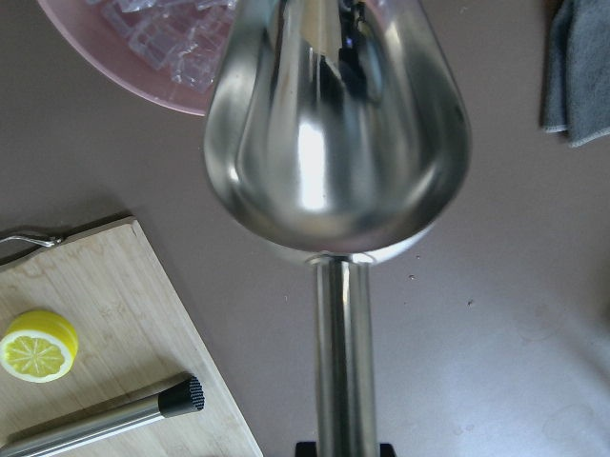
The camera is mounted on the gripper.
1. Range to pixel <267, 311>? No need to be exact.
43 cm
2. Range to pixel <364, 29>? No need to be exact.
11 cm
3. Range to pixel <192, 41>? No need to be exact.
28 cm
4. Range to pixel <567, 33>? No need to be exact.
35 cm
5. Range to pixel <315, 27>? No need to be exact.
11 cm
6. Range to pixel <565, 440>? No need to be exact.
58 cm
